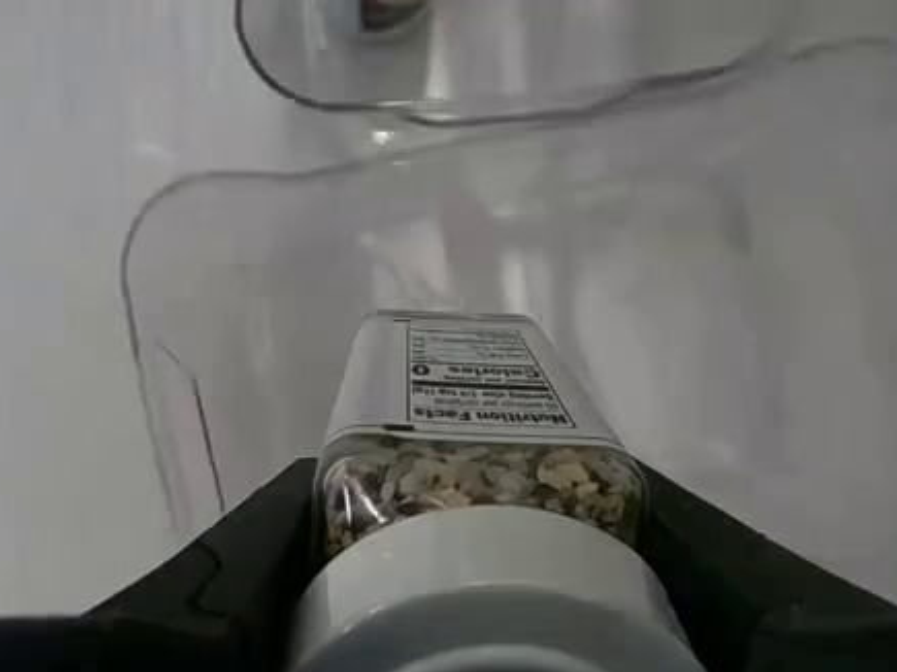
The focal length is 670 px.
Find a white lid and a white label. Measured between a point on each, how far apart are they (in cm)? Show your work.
White lid: pixel (487, 627), depth: about 6.1 cm
White label: pixel (479, 384), depth: about 10.1 cm
Gap across the image: about 2.2 cm
Depth gap = 10.1 - 6.1 = 4.0 cm
Straight-line distance = sqrt(gap across the image^2 + depth gap^2) = sqrt(2.2^2 + 4.0^2) = 4.6 cm
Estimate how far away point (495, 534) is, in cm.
6.6
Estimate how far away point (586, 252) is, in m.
0.310
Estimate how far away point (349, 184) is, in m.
0.308
